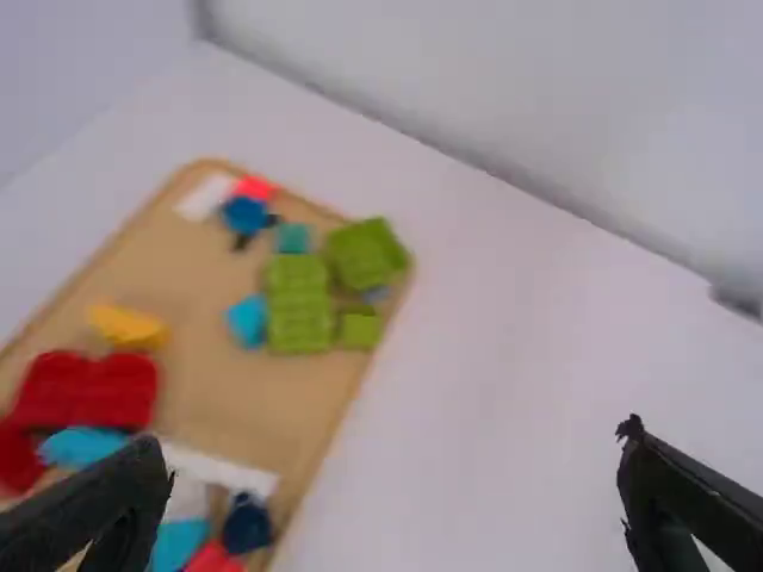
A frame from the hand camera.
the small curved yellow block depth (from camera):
14 in
